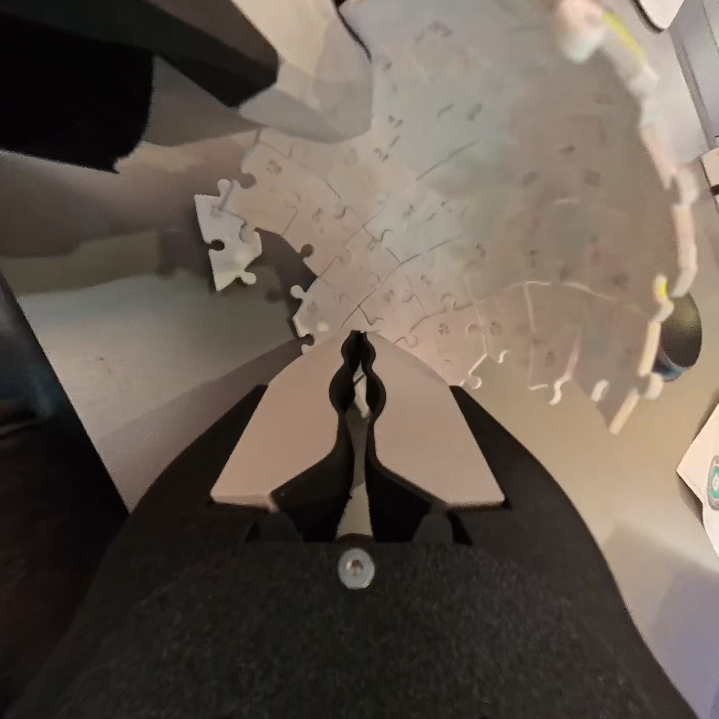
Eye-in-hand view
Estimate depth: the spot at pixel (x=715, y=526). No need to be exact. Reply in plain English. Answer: From the lens, the spot at pixel (x=715, y=526) is about 25 cm away.
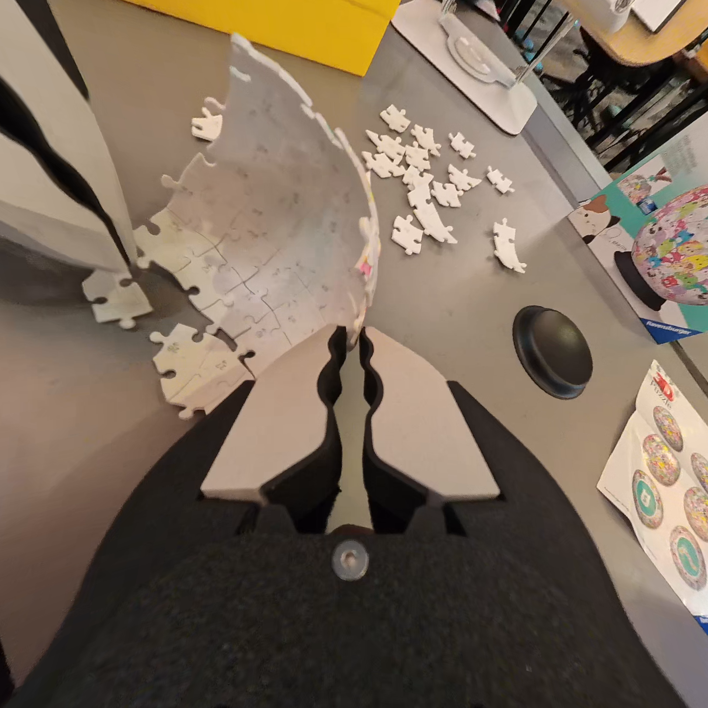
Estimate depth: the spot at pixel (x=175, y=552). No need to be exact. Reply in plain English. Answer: From the lens, the spot at pixel (x=175, y=552) is about 5 cm away.
